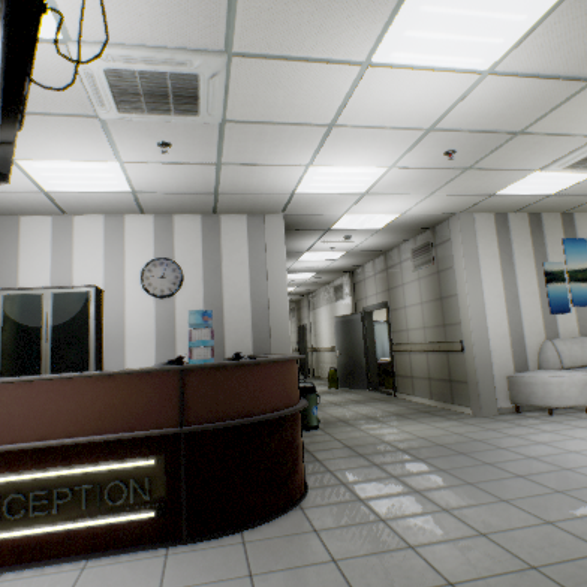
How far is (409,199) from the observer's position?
691 cm

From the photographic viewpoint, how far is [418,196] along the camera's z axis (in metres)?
6.78

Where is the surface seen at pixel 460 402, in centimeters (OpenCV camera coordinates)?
(287, 183, 815)

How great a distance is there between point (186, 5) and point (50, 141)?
2348mm

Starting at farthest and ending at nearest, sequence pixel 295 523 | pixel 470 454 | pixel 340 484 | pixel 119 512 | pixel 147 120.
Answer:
1. pixel 470 454
2. pixel 340 484
3. pixel 147 120
4. pixel 295 523
5. pixel 119 512

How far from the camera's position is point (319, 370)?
18.2 meters

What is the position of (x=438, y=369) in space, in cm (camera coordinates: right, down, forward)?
(271, 138, 888)

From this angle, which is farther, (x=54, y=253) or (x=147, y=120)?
(x=54, y=253)

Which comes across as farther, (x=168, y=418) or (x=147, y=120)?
(x=147, y=120)

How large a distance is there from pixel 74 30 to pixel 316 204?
431cm

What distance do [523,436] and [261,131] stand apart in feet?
15.6

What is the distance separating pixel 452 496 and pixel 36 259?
19.2 feet

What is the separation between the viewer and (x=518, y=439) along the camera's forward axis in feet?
18.8

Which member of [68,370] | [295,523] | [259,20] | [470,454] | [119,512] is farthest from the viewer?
[68,370]

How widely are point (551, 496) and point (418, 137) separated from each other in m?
3.40

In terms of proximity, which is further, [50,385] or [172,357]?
[172,357]

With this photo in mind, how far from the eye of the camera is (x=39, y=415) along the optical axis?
333 centimetres

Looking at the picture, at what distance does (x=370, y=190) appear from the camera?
20.9 ft

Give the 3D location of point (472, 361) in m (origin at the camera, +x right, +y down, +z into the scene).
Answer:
(2.90, 1.08, 7.65)

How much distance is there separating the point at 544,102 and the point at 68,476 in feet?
15.8

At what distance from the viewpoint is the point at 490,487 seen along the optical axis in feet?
13.4

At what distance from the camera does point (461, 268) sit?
7792mm

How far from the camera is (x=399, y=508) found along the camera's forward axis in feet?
12.3
